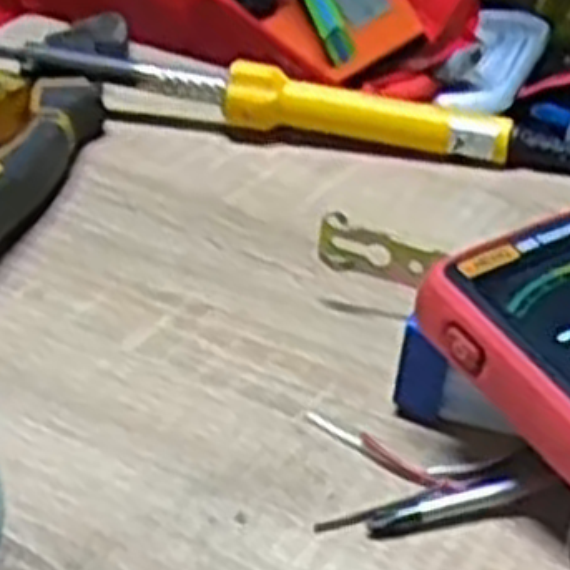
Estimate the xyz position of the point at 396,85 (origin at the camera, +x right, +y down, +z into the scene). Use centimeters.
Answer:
(9.4, -16.6, 108.0)

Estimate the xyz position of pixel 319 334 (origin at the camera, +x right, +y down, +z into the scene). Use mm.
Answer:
(12, 17, 423)

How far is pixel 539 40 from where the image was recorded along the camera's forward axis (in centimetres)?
119.8

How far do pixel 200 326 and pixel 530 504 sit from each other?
0.132 metres

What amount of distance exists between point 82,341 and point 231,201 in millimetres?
103

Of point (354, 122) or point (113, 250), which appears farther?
point (354, 122)

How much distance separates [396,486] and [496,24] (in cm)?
95.5

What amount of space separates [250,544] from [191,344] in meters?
0.094

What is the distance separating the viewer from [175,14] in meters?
0.972

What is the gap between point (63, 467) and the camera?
36.9cm

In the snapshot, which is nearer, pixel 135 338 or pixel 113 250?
pixel 135 338

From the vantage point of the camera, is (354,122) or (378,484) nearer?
(378,484)

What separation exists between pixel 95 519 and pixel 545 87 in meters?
0.825

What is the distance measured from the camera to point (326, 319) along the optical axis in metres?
0.431

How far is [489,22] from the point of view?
124.5 centimetres

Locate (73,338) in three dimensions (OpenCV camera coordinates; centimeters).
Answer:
(-7.0, 1.8, 42.3)

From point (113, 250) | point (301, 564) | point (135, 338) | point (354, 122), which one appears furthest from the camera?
point (354, 122)

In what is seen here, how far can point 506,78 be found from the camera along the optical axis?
1125 millimetres

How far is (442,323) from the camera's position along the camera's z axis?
1.123 ft

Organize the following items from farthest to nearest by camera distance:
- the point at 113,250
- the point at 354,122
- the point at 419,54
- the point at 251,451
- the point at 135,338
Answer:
the point at 419,54 > the point at 354,122 > the point at 113,250 > the point at 135,338 > the point at 251,451

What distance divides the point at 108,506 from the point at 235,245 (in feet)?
0.461

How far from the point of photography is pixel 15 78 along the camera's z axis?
1.768ft

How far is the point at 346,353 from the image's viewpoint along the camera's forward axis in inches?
16.25
